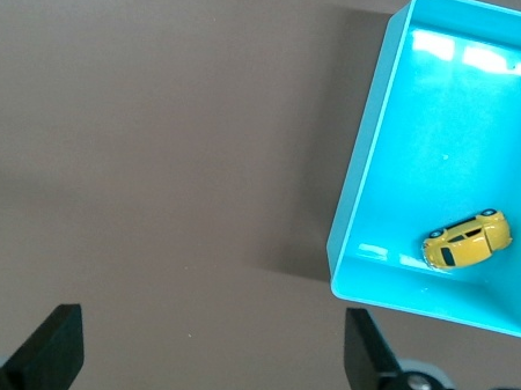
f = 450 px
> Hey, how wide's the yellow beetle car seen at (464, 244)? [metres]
0.052 m
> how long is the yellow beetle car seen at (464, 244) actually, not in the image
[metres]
0.105 m
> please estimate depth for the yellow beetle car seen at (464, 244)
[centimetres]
53.7 cm
